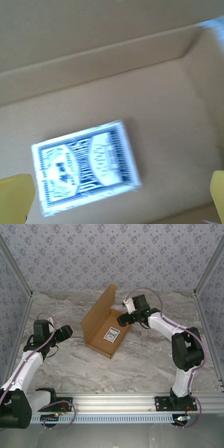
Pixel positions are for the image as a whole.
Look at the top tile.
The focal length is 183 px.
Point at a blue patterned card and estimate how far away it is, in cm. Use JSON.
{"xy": [87, 165], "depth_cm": 16.9}
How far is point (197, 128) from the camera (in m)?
0.20
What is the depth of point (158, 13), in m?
0.14
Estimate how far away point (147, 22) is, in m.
0.15
